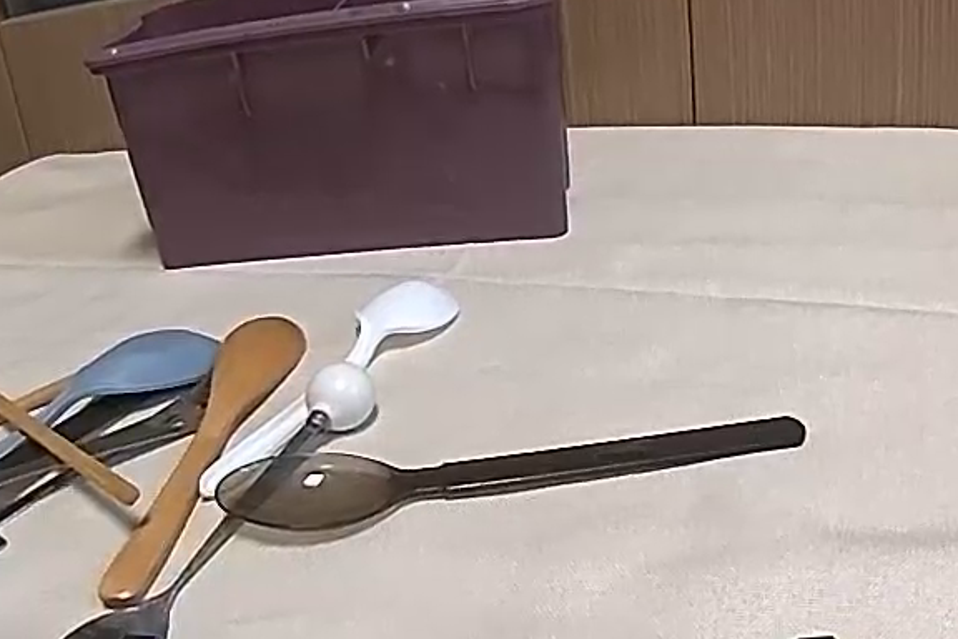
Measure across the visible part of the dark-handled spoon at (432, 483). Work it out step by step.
Real size ~ 13.9 cm
Endpoints: (220, 499), (706, 463)
Size in pixels = sqrt((706 - 220)**2 + (499 - 463)**2) = 487 px
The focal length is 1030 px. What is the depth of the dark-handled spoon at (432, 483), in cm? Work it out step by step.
Distance = focal length * real size / size in pixels = 1030 * 13.9 / 487 = 29.4 cm
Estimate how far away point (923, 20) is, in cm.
45.6
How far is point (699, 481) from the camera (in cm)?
27.7
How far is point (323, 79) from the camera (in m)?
0.383
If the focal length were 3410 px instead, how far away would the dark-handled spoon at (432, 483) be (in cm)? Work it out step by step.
Distance = focal length * real size / size in pixels = 3410 * 13.9 / 487 = 97.3 cm
